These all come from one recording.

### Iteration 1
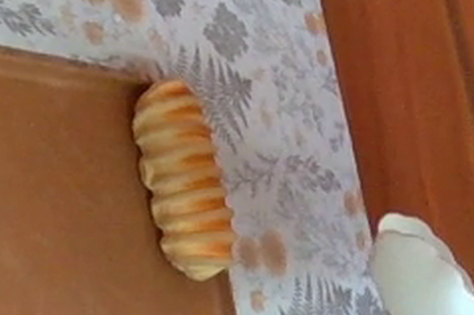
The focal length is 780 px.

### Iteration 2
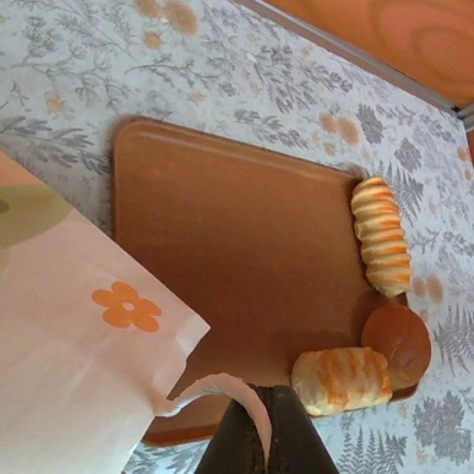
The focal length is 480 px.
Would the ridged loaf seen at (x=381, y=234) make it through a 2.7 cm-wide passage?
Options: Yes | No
No
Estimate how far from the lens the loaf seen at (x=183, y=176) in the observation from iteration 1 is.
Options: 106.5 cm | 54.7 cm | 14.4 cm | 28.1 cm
54.7 cm
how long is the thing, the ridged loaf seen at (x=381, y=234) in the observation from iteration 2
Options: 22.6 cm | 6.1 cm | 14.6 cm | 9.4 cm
14.6 cm
